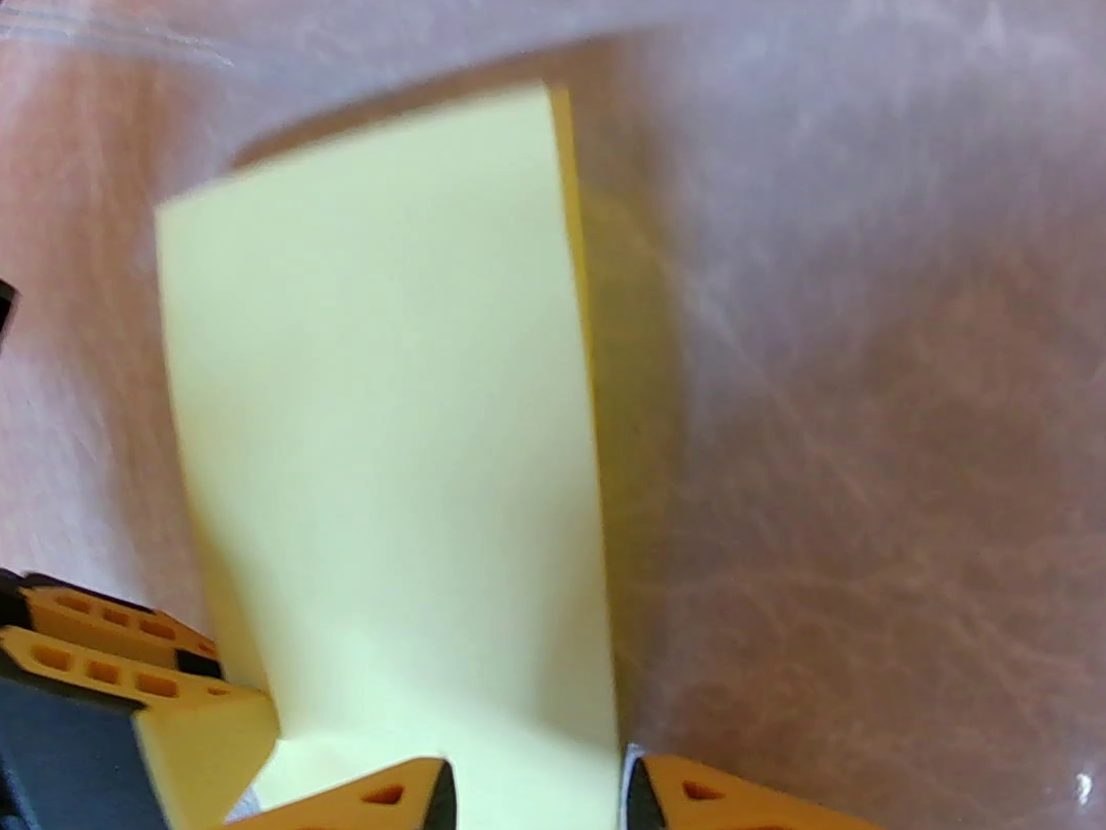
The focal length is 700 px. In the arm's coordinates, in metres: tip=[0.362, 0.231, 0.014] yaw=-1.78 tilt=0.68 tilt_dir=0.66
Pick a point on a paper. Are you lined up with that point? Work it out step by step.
Paper: at (373, 328)
Where the gripper would land if lowered straight down: (579, 733)
Error right in the picture ~ -0.035 m
Error up in the picture ~ 0.063 m
Picture right, in the arm's axes = (cos(yaw), sin(yaw)) = (cos(-1.78), sin(-1.78)) = (-0.208, -0.978)
Picture up, in the arm's axes = (-sin(yaw), cos(yaw)) = (0.978, -0.208)
Move = error right * picture right + error up * picture up = -0.035 * (-0.208, -0.978) + 0.063 * (0.978, -0.208) = (0.069, 0.021) m
New position = tip + move = (0.362, 0.231) + (0.069, 0.021) = (0.431, 0.252) m
Length of the move = sqrt(0.069**2 + 0.021**2) = 0.072 m
Lined up (within 0.02 m)? 0.072 >= 0.02, so no
